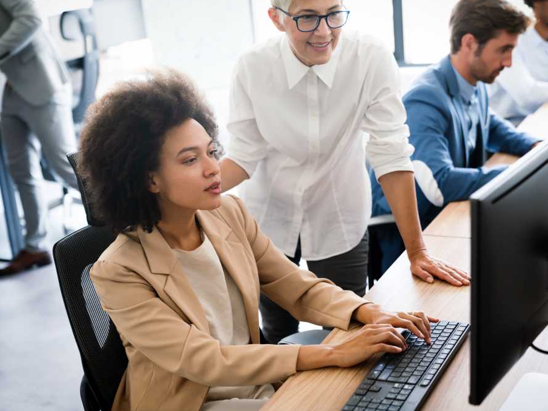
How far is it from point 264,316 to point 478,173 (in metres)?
0.81

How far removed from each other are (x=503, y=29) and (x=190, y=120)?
4.79ft

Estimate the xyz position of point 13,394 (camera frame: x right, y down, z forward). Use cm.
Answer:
(-100, 73, 270)

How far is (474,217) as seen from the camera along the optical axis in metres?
0.83

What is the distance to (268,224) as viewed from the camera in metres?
2.05

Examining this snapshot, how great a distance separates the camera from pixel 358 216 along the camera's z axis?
2041mm

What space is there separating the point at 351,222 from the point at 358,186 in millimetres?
108

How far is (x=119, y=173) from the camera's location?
1.38 metres

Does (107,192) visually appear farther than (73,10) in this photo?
No

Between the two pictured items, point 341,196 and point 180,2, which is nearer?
point 341,196

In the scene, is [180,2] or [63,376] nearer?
[63,376]

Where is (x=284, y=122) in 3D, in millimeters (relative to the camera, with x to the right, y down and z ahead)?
(28, -226, 1881)

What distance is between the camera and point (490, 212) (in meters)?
0.84

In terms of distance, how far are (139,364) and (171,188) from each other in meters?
0.36

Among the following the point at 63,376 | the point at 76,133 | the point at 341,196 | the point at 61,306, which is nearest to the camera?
the point at 341,196

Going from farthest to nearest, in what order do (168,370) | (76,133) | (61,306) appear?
(76,133) > (61,306) > (168,370)

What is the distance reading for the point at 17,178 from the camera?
392cm

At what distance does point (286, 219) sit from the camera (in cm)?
202

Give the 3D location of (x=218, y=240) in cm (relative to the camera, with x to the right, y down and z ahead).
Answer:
(-12, 8, 152)

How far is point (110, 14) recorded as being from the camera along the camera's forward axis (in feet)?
13.9

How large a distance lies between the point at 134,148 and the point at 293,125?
610 mm

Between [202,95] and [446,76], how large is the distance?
3.80 ft

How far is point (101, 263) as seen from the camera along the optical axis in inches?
53.3
